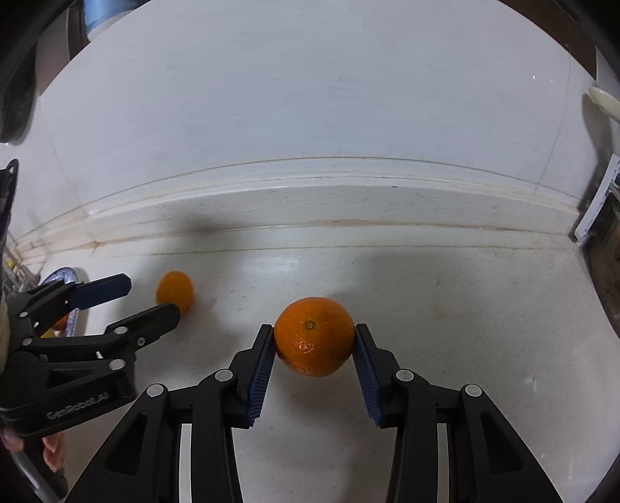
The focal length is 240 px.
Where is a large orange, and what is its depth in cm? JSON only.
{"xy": [314, 336], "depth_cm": 10.1}
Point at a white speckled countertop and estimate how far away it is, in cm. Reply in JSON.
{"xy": [446, 310], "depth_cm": 16.1}
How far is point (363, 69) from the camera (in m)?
0.13
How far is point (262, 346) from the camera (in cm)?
10.0
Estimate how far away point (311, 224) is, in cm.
22.3
